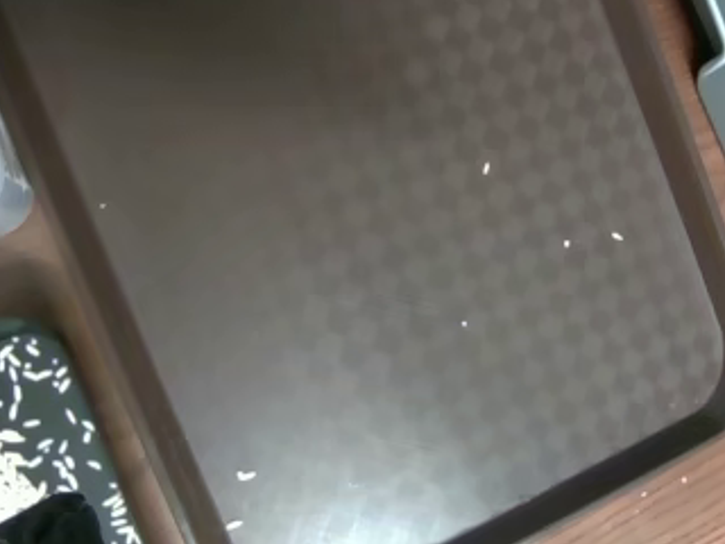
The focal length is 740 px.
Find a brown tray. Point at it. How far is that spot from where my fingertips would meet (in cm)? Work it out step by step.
Where the fingertips would meet: at (437, 529), depth ≈ 9.5 cm
Brown tray: at (320, 62), depth ≈ 34.7 cm
Forward = object depth - fingertip depth = 34.7 - 9.5 = 25.2 cm
Right of the fingertips ≈ -5.8 cm
Down from the fingertips ≈ -13.1 cm
Total distance = √(forward² + right² + down²) = √(25.2² + (-5.8)² + (-13.1)²) = 29.0 cm
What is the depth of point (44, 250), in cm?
31.3
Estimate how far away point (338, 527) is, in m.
0.342
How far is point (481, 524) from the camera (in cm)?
36.0
